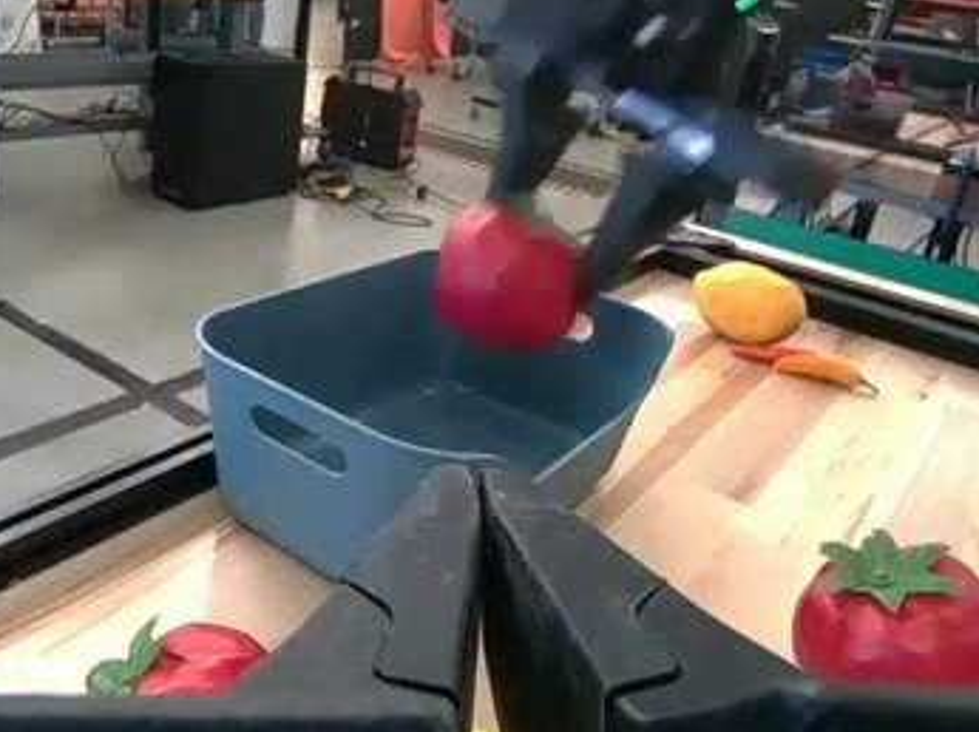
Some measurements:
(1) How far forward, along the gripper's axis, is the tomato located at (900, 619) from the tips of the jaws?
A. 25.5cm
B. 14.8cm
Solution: B
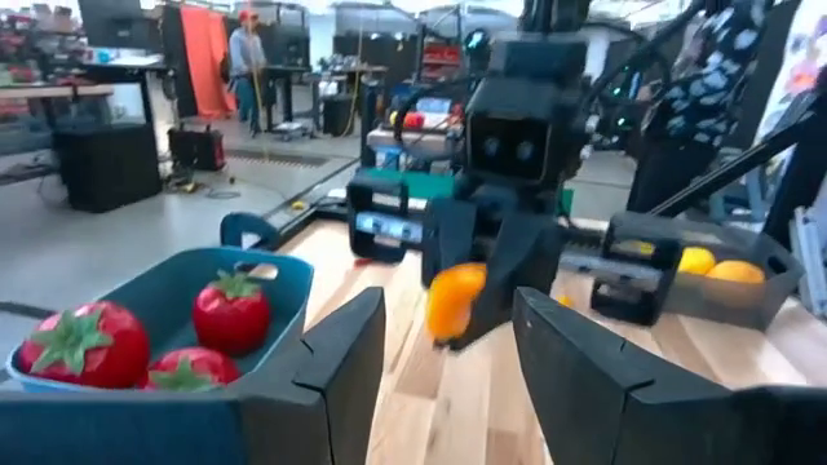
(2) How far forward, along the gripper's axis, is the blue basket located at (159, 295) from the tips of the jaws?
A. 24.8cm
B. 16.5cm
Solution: A
